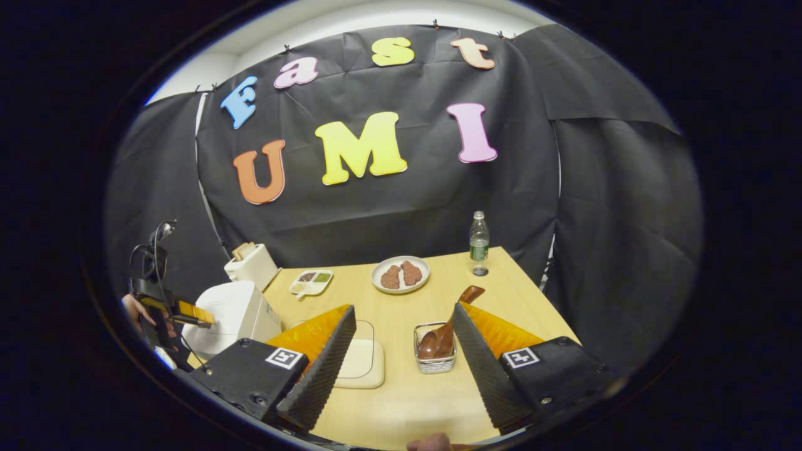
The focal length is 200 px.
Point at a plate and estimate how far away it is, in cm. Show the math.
Pixel: (396, 260)
Opposite edges: (371, 276), (429, 273)
Size in pixels = √((429 − 371)² + (276 − 273)²) = 58 px
Real size ≈ 19.8 cm
Depth = focal length × real size ÷ size in pixels = 200 × 19.8 ÷ 58 = 68.3 cm
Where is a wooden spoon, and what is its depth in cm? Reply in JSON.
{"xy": [435, 346], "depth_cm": 29.4}
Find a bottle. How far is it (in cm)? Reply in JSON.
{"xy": [480, 233], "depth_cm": 56.3}
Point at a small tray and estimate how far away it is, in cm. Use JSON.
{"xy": [304, 287], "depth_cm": 64.3}
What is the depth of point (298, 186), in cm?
77.3
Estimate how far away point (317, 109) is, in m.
0.68
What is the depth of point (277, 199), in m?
0.77
